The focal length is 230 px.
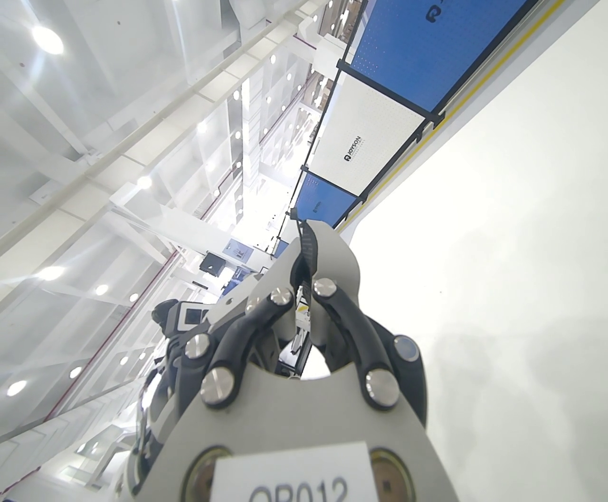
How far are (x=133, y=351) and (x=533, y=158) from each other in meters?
10.554

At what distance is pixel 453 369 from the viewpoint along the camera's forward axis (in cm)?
18.9

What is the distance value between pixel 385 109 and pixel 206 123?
21.980 feet

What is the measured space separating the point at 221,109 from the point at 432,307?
871.6 centimetres

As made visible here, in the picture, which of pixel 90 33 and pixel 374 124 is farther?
pixel 90 33

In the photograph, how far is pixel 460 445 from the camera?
15.7 cm

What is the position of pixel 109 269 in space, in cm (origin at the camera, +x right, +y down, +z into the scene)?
(-570.5, 81.9, 611.3)

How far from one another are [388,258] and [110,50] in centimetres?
794.3

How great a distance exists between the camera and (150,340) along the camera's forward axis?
7633 mm

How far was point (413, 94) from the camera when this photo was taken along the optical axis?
2000 millimetres

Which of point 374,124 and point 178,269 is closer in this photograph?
point 374,124

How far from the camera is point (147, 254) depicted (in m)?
7.010

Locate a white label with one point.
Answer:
(295, 475)

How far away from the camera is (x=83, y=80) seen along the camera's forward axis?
4.729m

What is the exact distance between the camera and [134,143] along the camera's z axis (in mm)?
5574

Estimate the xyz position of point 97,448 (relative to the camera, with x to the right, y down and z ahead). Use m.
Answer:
(-6.345, 6.250, 6.323)

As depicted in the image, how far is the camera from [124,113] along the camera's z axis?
5746 millimetres

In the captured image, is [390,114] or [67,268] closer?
[390,114]
